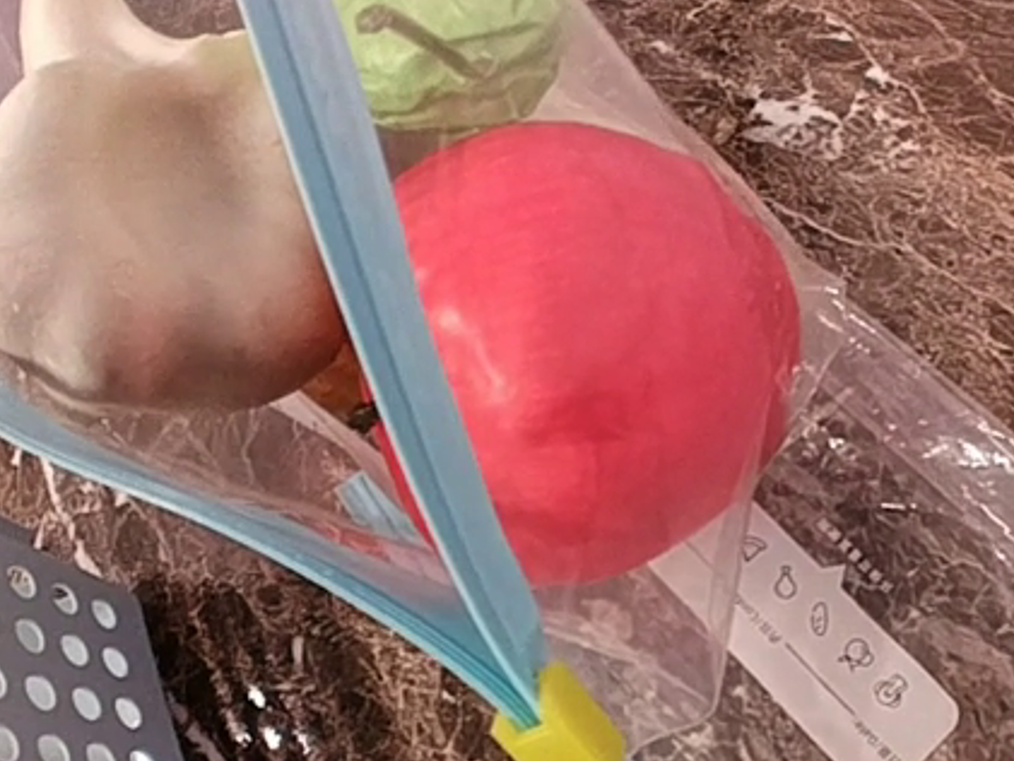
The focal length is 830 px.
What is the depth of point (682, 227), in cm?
11.2
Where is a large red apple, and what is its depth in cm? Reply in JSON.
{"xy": [610, 302], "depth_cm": 10.5}
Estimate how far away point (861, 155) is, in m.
0.220
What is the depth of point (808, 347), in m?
0.202
